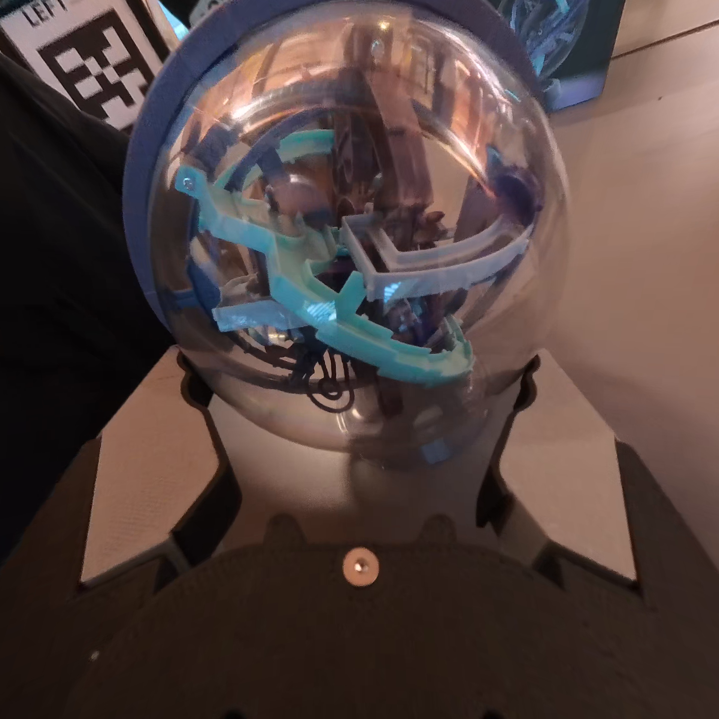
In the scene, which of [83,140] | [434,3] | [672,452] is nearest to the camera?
[434,3]

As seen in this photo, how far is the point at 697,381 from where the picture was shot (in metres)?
0.164

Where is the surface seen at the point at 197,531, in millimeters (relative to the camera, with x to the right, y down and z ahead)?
(-33, 35, 61)

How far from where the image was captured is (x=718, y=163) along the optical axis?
0.248 metres

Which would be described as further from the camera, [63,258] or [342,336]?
[63,258]

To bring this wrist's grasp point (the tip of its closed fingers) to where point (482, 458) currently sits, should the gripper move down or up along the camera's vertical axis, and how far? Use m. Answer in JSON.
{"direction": "down", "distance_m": 0.072}

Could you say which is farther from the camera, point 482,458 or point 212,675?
point 482,458

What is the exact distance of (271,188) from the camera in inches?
3.34

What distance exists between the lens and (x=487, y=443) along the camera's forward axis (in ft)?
0.587

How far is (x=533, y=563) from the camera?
2.37 inches

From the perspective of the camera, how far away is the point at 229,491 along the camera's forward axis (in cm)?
7.2

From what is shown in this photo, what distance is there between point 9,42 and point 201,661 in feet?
3.017

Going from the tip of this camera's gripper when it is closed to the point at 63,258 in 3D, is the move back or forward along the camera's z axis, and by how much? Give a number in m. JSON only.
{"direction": "forward", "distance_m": 0.124}

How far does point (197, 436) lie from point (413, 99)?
0.350 ft

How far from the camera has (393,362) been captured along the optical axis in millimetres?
84

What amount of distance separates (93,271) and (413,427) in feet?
1.152

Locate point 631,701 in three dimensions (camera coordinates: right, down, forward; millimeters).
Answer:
(34, 42, 38)

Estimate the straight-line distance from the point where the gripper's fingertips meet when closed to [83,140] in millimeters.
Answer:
378

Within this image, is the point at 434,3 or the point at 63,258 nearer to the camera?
the point at 434,3

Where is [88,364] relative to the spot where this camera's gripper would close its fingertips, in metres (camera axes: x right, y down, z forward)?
(-0.255, 0.018, 0.131)

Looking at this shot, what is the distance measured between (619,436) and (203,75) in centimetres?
22.7

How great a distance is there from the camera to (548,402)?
91 mm

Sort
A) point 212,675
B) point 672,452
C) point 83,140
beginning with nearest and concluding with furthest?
point 212,675
point 672,452
point 83,140

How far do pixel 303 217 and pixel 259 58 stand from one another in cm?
4.0

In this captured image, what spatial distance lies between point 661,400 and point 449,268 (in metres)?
0.169

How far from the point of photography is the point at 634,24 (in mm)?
460

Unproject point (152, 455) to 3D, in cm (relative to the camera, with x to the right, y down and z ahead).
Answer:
(-5.0, 2.3, 7.3)
